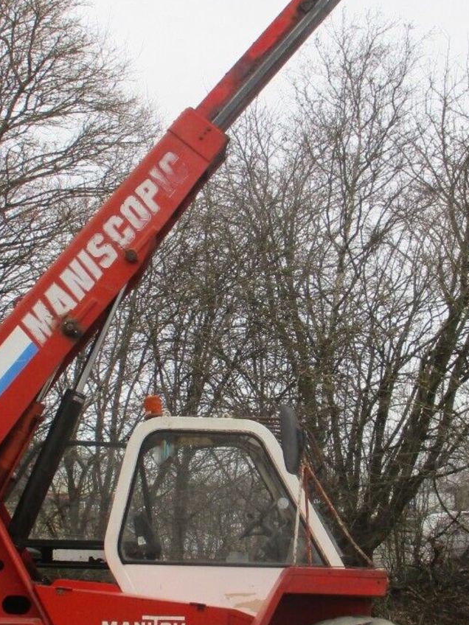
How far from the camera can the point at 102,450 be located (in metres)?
7.68

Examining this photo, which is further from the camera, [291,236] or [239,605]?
[291,236]

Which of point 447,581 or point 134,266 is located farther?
point 447,581

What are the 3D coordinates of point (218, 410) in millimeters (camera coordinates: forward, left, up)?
(13450, 182, -1128)

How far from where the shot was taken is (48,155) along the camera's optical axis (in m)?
14.2

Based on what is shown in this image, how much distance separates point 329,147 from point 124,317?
3190 millimetres

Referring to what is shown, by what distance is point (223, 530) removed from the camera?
7004 millimetres

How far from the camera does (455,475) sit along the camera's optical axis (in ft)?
42.5

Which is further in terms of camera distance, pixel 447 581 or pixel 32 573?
pixel 447 581

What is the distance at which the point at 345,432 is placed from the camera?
1314 centimetres

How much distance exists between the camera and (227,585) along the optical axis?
6844 millimetres

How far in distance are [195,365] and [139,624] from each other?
704cm

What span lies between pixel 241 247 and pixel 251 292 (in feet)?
2.04

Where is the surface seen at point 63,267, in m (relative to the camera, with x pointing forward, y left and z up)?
(7.17, 1.04, 0.27)

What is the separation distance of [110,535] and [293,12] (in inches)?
136

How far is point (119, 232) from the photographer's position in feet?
23.8

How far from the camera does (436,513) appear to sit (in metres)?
13.5

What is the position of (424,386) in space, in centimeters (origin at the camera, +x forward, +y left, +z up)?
(1288, -210, -82)

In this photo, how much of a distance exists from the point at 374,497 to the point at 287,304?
2410mm

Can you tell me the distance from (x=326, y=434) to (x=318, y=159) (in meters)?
3.36

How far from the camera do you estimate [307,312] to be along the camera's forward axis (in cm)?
1338
